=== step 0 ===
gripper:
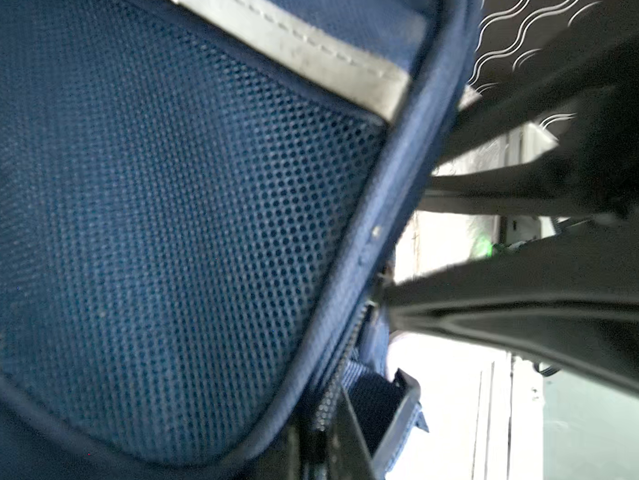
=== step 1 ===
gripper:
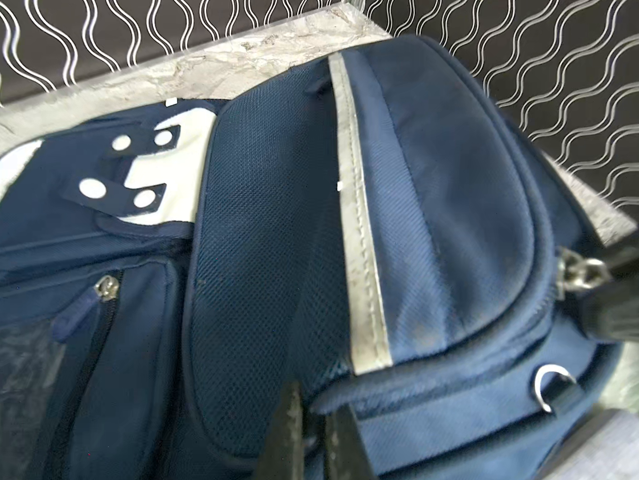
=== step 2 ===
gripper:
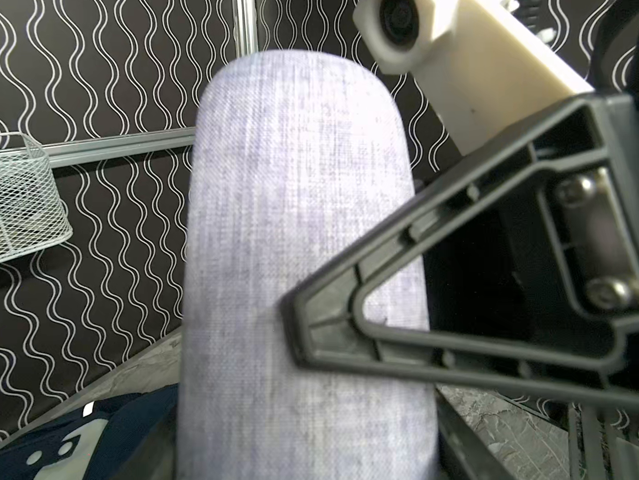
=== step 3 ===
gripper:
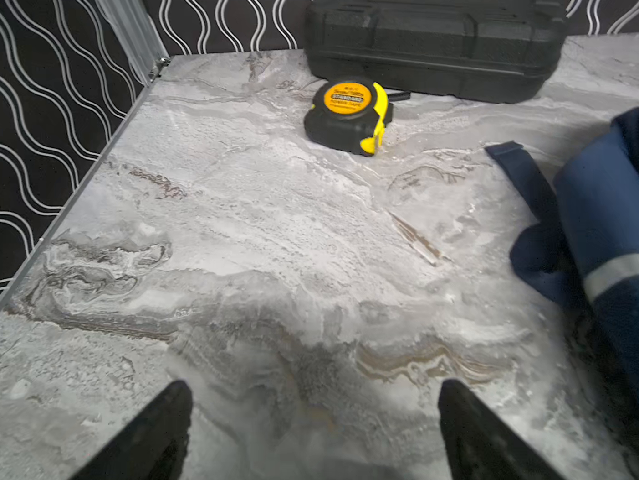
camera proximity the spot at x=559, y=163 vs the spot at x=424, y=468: The spot at x=424, y=468.
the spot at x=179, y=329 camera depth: 19.9 centimetres.
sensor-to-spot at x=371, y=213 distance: 24.0 centimetres.
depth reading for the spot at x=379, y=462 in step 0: 9.8 centimetres.
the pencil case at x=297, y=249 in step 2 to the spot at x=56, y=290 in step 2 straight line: 63.1 centimetres.
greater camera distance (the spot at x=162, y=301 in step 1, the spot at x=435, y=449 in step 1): The spot at x=162, y=301 in step 1.
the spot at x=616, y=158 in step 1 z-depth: 46.4 centimetres.
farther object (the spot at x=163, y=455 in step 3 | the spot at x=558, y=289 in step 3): The spot at x=558, y=289 in step 3.
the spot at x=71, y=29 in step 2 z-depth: 43.3 centimetres.
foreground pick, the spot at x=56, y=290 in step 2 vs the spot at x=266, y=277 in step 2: The spot at x=266, y=277 in step 2.
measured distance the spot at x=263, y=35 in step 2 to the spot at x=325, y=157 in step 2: 74.6 centimetres.
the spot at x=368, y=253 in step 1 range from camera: 10.8 centimetres.
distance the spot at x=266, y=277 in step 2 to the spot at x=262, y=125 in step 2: 3.5 centimetres.
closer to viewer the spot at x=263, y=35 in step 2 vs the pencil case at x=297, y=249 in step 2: The pencil case at x=297, y=249 in step 2.
